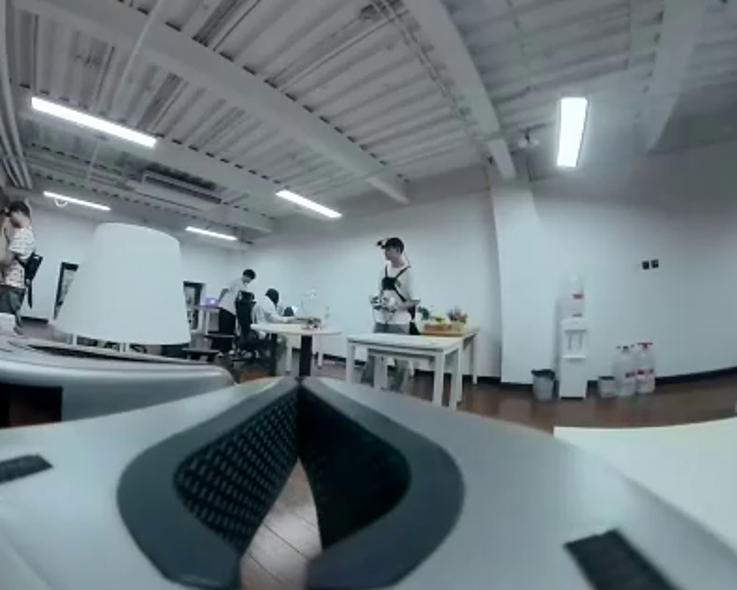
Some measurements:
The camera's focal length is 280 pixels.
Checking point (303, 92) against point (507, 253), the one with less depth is point (303, 92).
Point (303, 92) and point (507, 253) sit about 2.97 m from each other.
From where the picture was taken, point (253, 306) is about 3.73 m away.
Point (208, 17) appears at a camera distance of 1.15 m.
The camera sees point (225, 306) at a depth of 3.77 m.
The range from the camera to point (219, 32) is 1.30 m.
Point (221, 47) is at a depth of 1.44 m.
